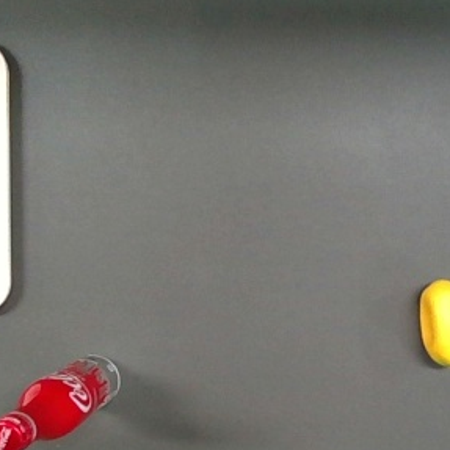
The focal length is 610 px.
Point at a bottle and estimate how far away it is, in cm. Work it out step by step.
Location: (63, 399)
Edges: (36, 381), (69, 432)
Span in pixels = √((69 - 36)² + (432 - 381)²) = 61 px
True span ≈ 5.1 cm
Depth = focal length · true span / span in pixels = 610 · 5.1 / 61 = 51.0 cm
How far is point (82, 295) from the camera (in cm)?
60.6
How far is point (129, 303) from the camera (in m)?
0.606
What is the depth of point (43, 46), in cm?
57.9
